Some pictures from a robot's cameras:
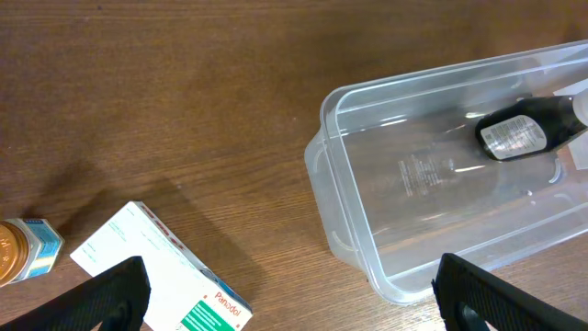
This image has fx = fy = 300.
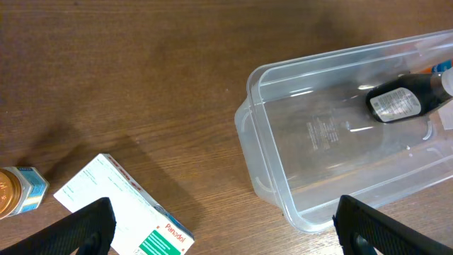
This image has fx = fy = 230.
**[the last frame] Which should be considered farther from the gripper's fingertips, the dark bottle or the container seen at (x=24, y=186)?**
the dark bottle

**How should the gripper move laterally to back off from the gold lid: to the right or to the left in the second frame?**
right

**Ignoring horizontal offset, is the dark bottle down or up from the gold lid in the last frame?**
up

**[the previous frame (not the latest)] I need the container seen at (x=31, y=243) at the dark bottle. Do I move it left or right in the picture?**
right

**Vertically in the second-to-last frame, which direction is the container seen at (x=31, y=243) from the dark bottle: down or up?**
down

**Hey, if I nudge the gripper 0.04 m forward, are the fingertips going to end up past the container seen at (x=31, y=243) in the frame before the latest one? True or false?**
false

